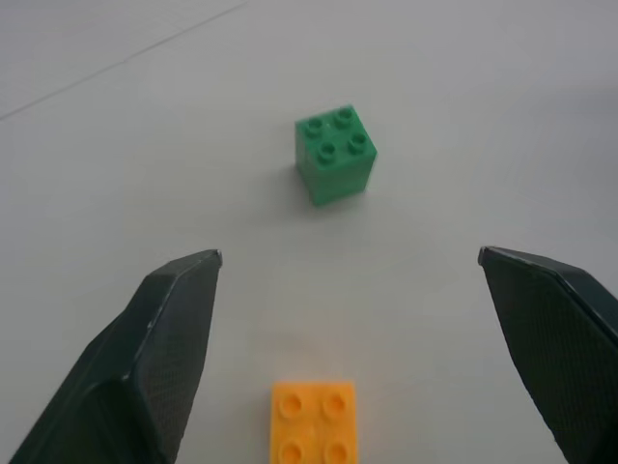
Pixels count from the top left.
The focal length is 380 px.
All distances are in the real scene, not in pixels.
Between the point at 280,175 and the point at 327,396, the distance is 12.5 cm.
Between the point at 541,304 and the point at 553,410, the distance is 2.0 cm.
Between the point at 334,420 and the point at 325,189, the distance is 10.6 cm.
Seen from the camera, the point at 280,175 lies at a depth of 21.9 cm.
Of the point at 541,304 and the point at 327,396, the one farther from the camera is the point at 327,396.
